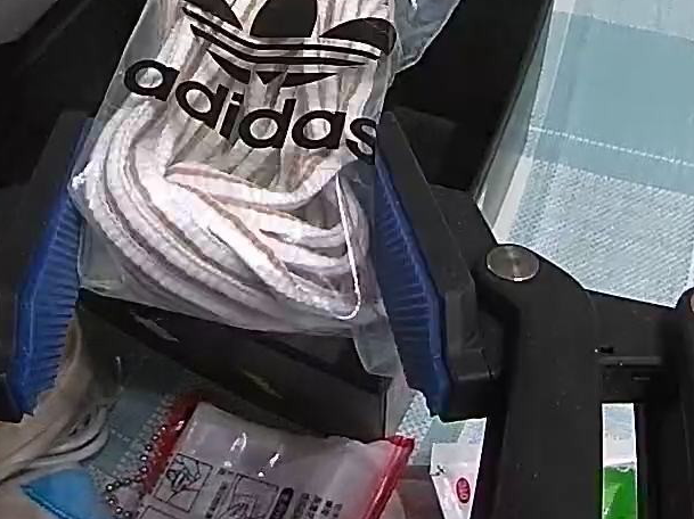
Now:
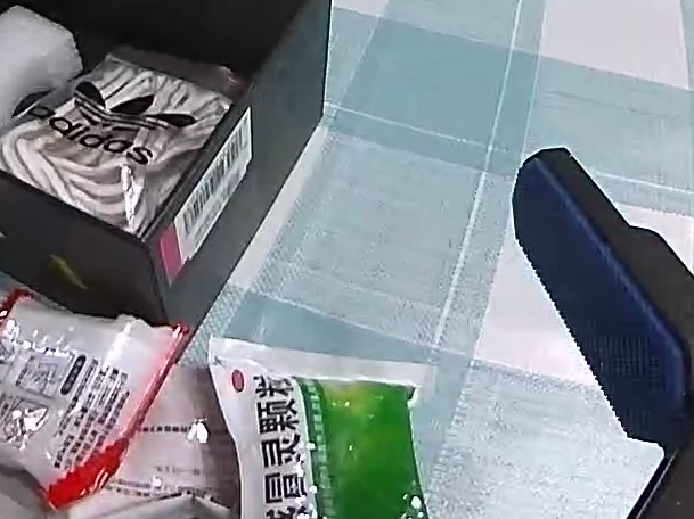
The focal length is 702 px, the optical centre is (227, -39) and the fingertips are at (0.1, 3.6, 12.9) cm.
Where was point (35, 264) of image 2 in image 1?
[217, 366]
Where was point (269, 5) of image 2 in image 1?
[478, 30]
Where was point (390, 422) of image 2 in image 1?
[623, 515]
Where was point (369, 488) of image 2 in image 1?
out of view
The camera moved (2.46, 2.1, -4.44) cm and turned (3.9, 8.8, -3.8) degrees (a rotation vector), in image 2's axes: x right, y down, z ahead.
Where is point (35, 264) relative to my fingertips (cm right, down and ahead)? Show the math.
Same point in image 1: (217, 366)
Lens distortion: too large to triangulate
Estimated depth ~ 19.0 cm
Right of the camera ~ -5.7 cm
Down from the camera ~ 9.1 cm
Offset = (right, down, depth) - fingertips = (-5.7, 9.1, 19.0) - (0.1, 3.6, 12.9) = (-5.8, 5.5, 6.1) cm
Would the fingertips close on that exact spot? no
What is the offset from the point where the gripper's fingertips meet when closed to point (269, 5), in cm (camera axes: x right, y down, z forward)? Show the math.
Same point in image 1: (478, 30)
Lens distortion: too large to triangulate
Estimated depth ~ 24.5 cm
Right of the camera = (x - centre x) * depth / focal length = (269 - 227) * 24.5 / 702 = 1.5 cm
Down from the camera = (y - centre y) * depth / focal length = (5 - (-39)) * 24.5 / 702 = 1.5 cm
Offset = (right, down, depth) - fingertips = (1.5, 1.5, 24.5) - (0.1, 3.6, 12.9) = (1.4, -2.1, 11.6) cm
Would the fingertips close on that exact spot? no
